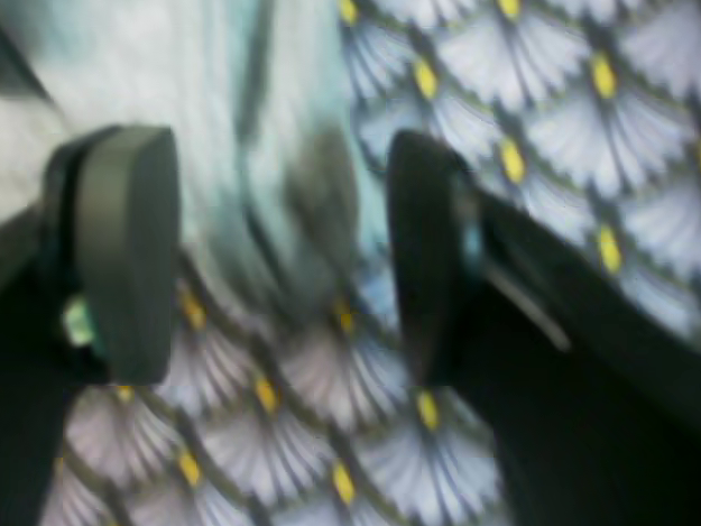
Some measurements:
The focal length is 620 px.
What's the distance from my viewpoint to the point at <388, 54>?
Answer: Around 5.9 inches.
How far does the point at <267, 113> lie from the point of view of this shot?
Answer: Around 6.1 inches.
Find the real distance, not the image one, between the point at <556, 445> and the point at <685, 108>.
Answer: Around 3.7 inches.
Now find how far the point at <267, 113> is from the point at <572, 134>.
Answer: Around 2.8 inches.
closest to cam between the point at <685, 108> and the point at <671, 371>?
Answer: The point at <671, 371>.
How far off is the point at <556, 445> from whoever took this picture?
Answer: Around 3.0 inches.
